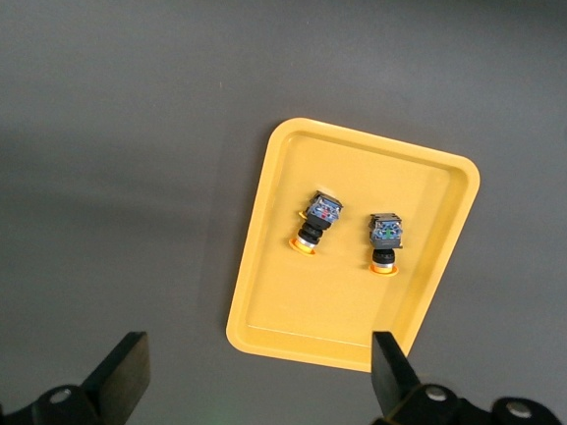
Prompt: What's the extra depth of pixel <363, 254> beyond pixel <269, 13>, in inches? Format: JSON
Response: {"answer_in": 4.2}

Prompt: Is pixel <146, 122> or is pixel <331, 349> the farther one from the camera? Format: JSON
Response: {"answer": "pixel <331, 349>"}

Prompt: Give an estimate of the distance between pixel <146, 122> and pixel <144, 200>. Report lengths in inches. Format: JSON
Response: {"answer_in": 3.9}

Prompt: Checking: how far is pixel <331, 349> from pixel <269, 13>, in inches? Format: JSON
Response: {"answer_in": 18.0}

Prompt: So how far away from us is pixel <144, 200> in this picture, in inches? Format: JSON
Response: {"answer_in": 19.0}

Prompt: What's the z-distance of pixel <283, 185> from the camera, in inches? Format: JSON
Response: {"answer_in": 19.1}

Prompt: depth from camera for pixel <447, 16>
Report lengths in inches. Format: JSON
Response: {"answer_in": 16.8}

